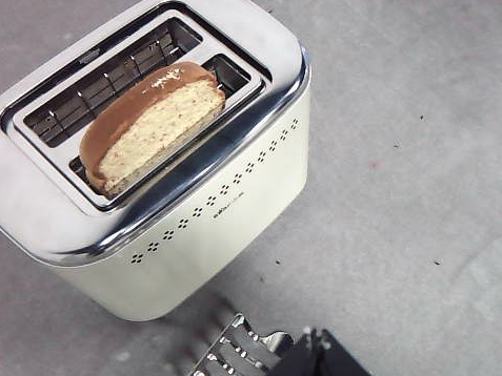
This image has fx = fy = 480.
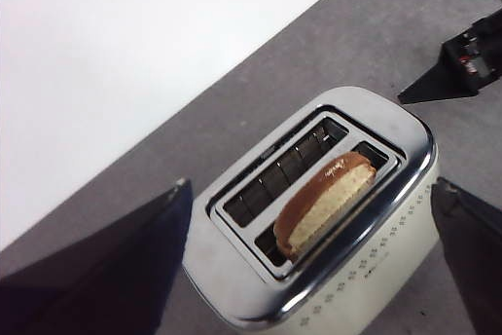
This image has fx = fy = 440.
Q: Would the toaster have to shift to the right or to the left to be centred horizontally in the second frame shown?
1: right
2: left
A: 2
